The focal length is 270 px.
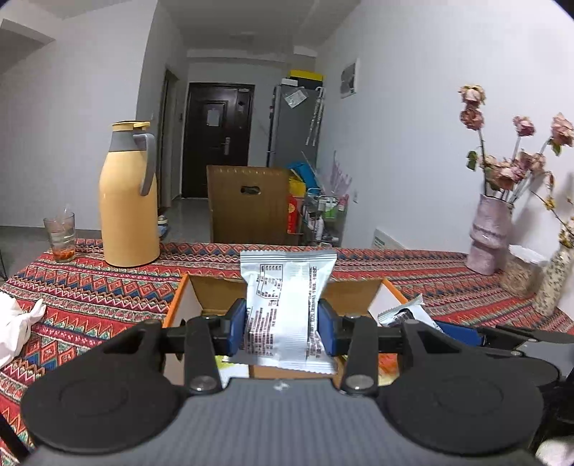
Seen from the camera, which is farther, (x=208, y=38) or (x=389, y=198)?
(x=208, y=38)

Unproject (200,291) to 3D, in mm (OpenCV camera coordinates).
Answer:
(-127, 81, 397)

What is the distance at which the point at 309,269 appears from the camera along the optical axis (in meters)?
0.162

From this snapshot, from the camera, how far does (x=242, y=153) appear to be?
15.167 feet

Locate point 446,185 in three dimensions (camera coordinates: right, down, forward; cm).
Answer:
(73.7, -24.3, 103.2)

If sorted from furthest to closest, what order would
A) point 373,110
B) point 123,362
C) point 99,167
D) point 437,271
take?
1. point 99,167
2. point 373,110
3. point 437,271
4. point 123,362

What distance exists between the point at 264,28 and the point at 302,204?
8.557ft

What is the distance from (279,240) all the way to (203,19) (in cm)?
332.5

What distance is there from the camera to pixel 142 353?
0.071 metres

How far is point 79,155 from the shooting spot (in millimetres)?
2146

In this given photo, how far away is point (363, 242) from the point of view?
6.087 ft

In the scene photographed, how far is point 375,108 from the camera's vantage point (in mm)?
1649

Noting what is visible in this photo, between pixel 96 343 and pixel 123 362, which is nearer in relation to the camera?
pixel 123 362

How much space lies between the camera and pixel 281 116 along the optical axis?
2846 mm

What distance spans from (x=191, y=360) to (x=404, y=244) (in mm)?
1458

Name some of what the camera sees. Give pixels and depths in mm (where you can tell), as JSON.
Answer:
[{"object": "drinking glass", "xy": [60, 235]}, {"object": "yellow thermos jug", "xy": [129, 195], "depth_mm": 477}, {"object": "open cardboard box", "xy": [215, 292], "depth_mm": 402}, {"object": "speckled vase", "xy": [554, 280]}, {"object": "silver snack packet", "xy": [285, 287], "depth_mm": 155}]

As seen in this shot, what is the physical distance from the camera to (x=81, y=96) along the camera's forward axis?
1924mm

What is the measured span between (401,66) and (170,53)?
9.870 feet
